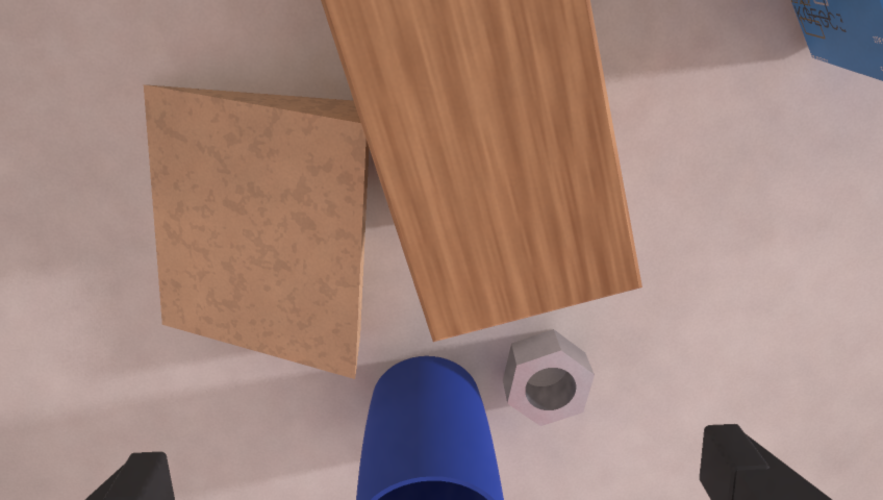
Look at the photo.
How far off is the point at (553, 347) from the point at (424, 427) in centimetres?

About 5.2 centimetres

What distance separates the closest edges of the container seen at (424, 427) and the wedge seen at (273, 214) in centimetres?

About 1.4 centimetres

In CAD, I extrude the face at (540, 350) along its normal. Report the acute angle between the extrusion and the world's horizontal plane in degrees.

About 0°

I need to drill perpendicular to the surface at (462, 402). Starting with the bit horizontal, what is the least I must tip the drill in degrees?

About 3°

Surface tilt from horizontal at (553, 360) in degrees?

About 0°

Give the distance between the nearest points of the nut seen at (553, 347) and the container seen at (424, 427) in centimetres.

About 0.8 centimetres

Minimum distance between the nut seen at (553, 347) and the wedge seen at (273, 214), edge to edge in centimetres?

About 5.0 centimetres

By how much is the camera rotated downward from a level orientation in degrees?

About 66°

